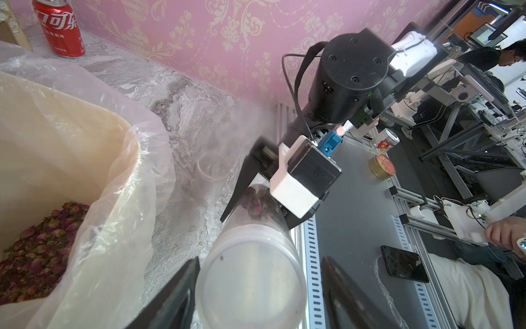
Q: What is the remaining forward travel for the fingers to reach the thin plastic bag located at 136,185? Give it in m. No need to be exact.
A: 0.06
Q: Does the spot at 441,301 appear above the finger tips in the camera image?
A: no
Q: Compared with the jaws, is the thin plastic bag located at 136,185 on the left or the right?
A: left
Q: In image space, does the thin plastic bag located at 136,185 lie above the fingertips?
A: yes
